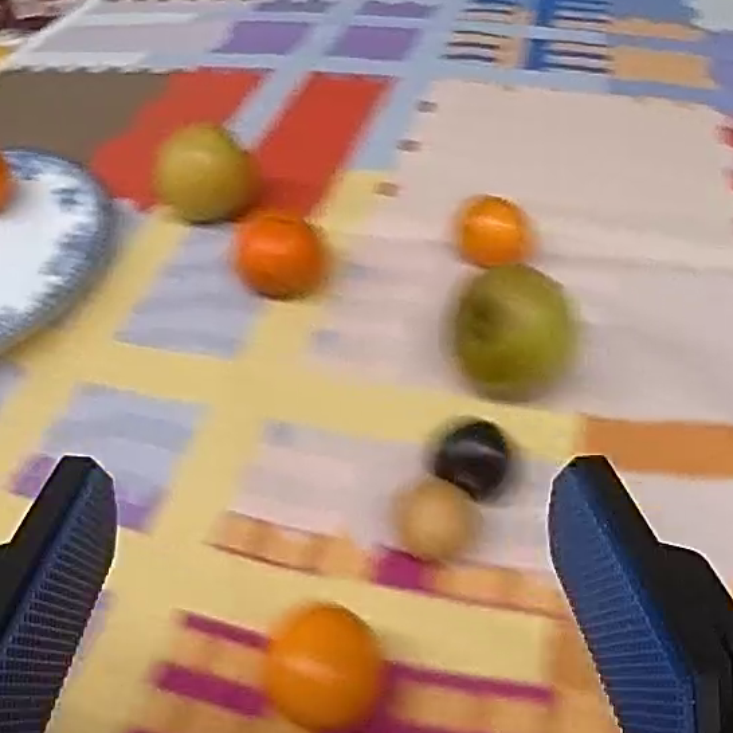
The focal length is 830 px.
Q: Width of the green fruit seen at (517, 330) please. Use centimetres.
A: Around 4.5 centimetres, I'd say.
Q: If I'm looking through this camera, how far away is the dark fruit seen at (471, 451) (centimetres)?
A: The depth is 26.0 centimetres.
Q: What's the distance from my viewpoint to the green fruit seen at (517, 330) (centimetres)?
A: 28.5 centimetres, roughly.
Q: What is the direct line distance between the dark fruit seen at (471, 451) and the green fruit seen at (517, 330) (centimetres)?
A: Around 4.9 centimetres, point to point.
